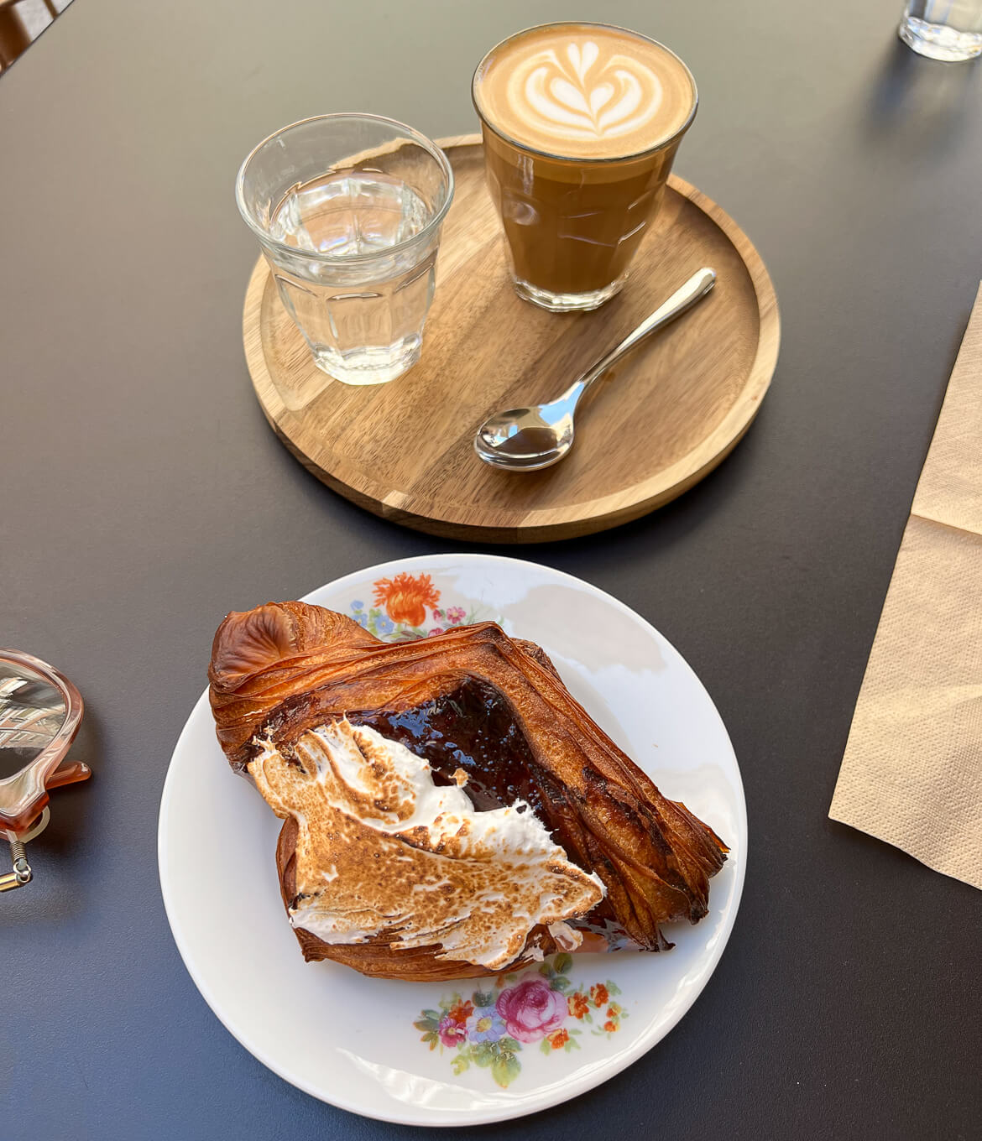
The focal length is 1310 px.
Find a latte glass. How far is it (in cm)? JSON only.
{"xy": [583, 168], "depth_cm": 45.2}
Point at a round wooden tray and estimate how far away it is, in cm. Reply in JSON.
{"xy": [530, 367], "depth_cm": 49.5}
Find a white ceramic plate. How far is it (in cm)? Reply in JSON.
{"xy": [456, 1020], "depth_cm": 37.8}
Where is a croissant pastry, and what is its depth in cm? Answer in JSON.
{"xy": [446, 799], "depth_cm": 36.6}
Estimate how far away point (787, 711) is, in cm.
43.8
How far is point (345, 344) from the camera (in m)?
0.48
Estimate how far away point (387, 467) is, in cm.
47.1
